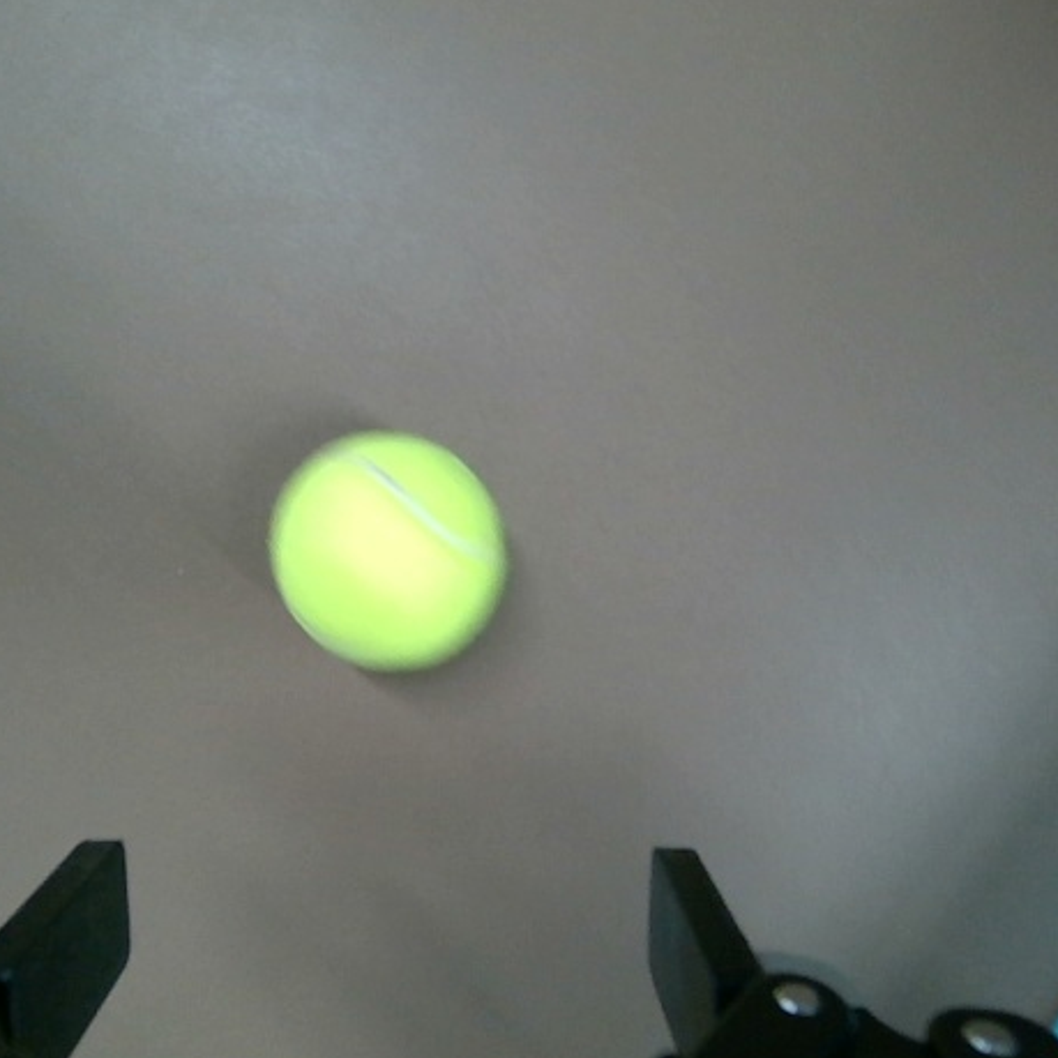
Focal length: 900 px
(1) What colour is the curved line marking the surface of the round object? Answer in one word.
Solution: White
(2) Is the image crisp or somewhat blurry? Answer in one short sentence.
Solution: The image is somewhat blurry.
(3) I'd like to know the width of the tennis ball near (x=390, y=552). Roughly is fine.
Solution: 0.07m
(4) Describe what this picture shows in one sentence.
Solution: A yellow-green tennis ball sits on a plain grey surface, with the dark fingers of a gripper visible at the bottom of the view.
